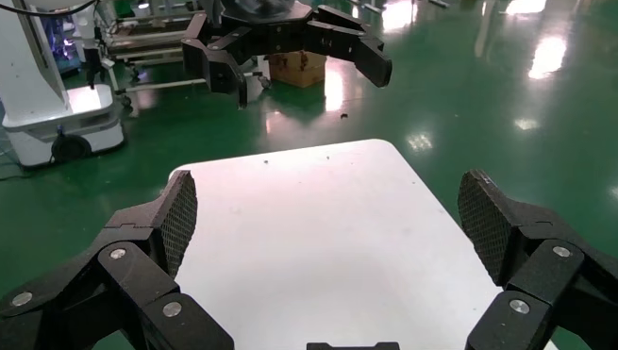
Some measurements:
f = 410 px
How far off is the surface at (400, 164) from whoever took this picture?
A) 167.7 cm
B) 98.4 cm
B
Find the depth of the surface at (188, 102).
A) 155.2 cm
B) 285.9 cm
B
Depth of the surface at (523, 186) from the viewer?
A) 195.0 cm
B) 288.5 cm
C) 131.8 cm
A
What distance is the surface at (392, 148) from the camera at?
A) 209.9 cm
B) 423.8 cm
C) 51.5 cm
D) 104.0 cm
D
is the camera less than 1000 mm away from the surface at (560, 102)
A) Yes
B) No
B
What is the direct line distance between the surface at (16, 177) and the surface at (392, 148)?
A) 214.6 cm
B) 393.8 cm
A
